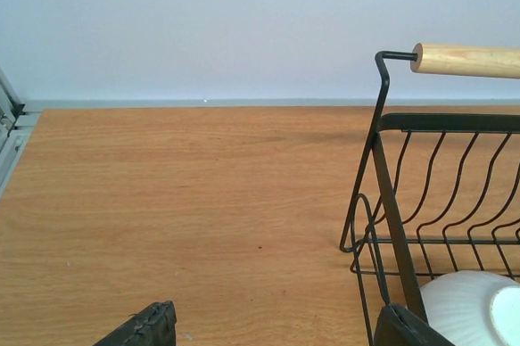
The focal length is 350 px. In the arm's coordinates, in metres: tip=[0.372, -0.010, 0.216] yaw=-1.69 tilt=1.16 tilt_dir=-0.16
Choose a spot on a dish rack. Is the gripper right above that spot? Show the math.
Dish rack: pixel (467, 200)
Going straight down, the gripper lands: below the picture
Gap right in the picture ≈ 0.240 m
Gap up in the picture ≈ 0.229 m
Picture right, in the arm's axes = (cos(yaw), sin(yaw)) = (cos(-1.69), sin(-1.69)) = (-0.119, -0.993)
Picture up, in the arm's axes = (-sin(yaw), cos(yaw)) = (0.993, -0.119)
Move = gap right × picture right + gap up × picture up = 0.240 × (-0.119, -0.993) + 0.229 × (0.993, -0.119) = (0.199, -0.266) m
New position = tip + move = (0.372, -0.010) + (0.199, -0.266) = (0.571, -0.276) m
Length of the move = √(0.199² + (-0.266)²) = 0.332 m
Lined up (within 0.02 m)? 0.332 ≥ 0.02, so no
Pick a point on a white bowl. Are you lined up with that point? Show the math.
White bowl: pixel (503, 325)
Going straight down, the gripper lands: below the picture
Gap right in the picture ≈ 0.158 m
Gap up in the picture ≈ 0.049 m
Picture right, in the arm's axes = (cos(yaw), sin(yaw)) = (cos(-1.69), sin(-1.69)) = (-0.119, -0.993)
Picture up, in the arm's axes = (-sin(yaw), cos(yaw)) = (0.993, -0.119)
Move = gap right × picture right + gap up × picture up = 0.158 × (-0.119, -0.993) + 0.049 × (0.993, -0.119) = (0.030, -0.163) m
New position = tip + move = (0.372, -0.010) + (0.030, -0.163) = (0.402, -0.173) m
Length of the move = √(0.030² + (-0.163)²) = 0.166 m
Lined up (within 0.02 m)? 0.166 ≥ 0.02, so no
